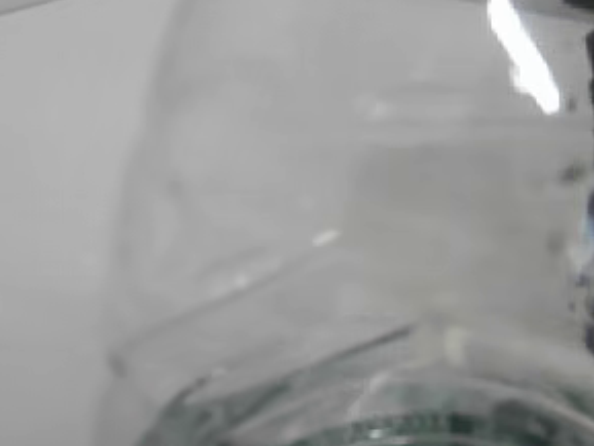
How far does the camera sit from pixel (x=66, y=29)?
Somewhere near 54 centimeters.
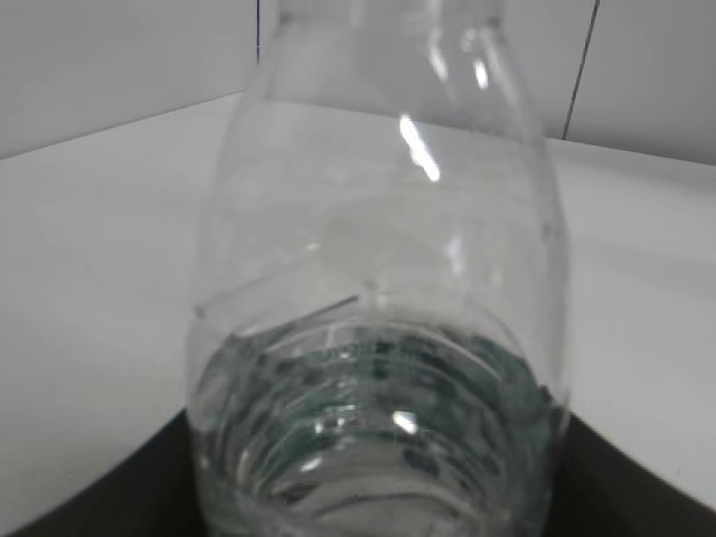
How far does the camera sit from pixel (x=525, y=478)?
Somewhere near 10 centimeters.
